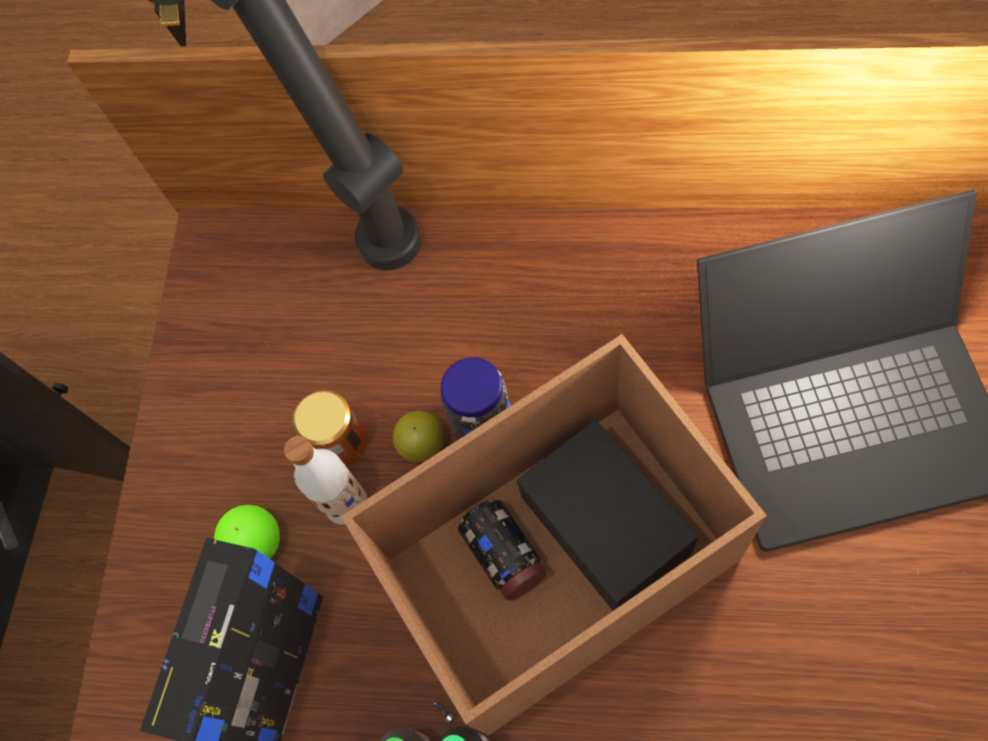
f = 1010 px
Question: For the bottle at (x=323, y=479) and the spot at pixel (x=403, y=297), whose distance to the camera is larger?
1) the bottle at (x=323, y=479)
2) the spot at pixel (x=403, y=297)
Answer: 2)

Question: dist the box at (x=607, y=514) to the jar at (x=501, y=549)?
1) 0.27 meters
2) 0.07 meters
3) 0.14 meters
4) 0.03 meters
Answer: 3)

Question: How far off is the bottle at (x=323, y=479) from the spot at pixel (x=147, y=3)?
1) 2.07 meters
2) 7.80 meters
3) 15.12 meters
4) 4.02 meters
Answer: 1)

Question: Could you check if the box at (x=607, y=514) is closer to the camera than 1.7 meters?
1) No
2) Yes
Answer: 2)

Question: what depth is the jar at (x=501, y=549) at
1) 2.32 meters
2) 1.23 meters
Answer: 2)

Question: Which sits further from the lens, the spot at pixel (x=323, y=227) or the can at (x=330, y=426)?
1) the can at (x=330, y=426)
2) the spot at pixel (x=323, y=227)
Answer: 2)

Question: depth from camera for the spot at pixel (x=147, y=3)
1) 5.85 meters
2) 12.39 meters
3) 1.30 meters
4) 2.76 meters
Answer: 4)

